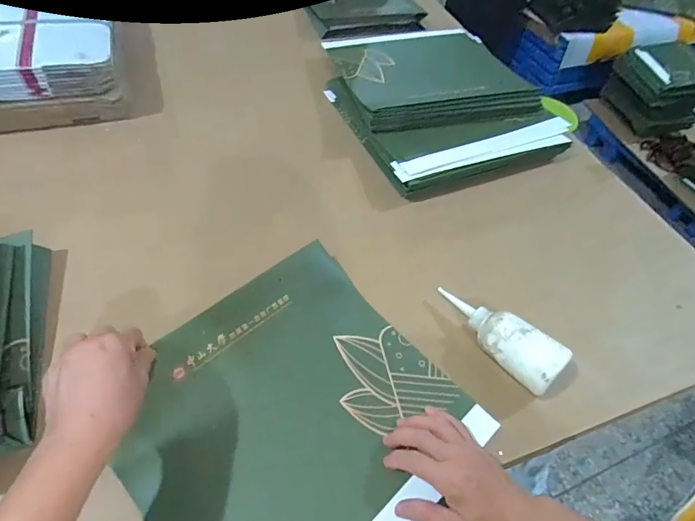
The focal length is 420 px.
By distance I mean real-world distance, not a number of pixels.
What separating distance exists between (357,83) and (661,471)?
1212mm

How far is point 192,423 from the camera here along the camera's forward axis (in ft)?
1.467

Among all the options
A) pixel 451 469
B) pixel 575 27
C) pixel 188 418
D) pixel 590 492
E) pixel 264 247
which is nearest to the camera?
pixel 451 469

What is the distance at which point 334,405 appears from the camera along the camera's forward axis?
1.586 feet

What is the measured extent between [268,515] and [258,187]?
0.451 metres

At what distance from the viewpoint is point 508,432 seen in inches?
19.01

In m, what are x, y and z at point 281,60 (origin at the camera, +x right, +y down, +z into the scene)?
(-0.140, -0.421, 0.893)

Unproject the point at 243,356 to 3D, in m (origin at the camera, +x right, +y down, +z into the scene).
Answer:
(-0.119, 0.110, 0.485)

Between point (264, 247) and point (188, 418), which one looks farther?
point (264, 247)

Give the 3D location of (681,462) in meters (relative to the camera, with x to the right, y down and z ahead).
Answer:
(0.869, 0.525, 1.104)

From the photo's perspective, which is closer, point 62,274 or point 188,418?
point 188,418

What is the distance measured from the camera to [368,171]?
713mm

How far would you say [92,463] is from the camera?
310mm

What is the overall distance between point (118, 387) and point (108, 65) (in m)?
0.555

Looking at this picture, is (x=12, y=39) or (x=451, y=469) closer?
(x=451, y=469)

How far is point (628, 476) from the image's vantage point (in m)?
1.080

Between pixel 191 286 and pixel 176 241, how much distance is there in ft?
0.305

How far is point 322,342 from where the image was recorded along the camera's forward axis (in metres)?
0.517

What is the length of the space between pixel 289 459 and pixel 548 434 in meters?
0.292

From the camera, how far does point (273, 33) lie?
3.101 feet

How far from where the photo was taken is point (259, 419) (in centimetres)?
46.3

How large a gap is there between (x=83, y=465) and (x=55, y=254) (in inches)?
14.39

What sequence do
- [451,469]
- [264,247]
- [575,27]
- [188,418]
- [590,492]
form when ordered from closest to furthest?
[451,469] < [188,418] < [264,247] < [590,492] < [575,27]
